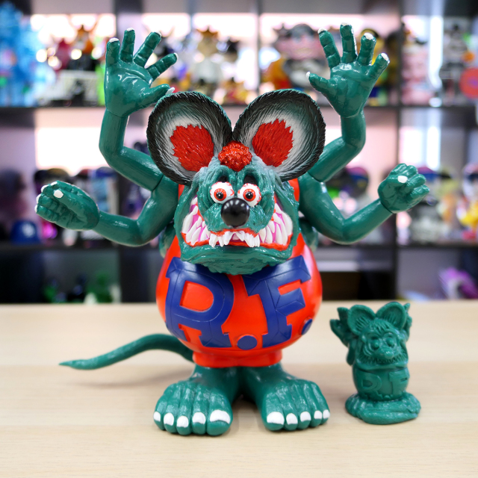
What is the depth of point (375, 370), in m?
0.397
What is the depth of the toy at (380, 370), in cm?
41.8
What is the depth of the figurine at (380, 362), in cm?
41.8
